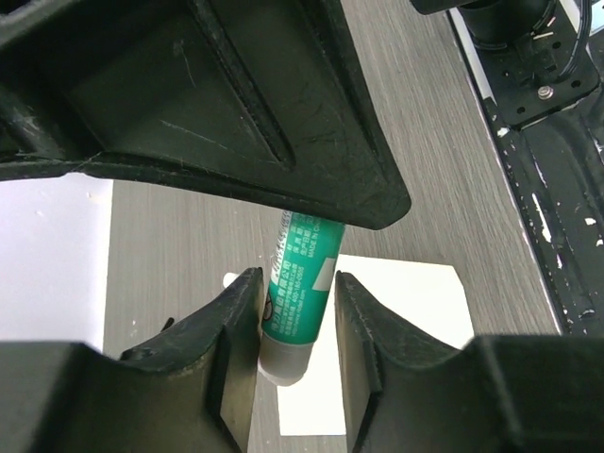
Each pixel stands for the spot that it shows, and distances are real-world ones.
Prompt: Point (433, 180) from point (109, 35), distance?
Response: Roughly 13.4 in.

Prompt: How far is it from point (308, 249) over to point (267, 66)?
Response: Roughly 2.0 in.

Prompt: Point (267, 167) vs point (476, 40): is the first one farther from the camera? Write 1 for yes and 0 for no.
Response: 0

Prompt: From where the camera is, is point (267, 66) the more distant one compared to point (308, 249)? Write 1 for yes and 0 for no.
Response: 0

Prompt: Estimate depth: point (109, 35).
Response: Roughly 3.0 in.

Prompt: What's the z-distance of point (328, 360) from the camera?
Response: Roughly 16.0 in.

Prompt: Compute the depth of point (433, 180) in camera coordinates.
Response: Roughly 14.9 in.

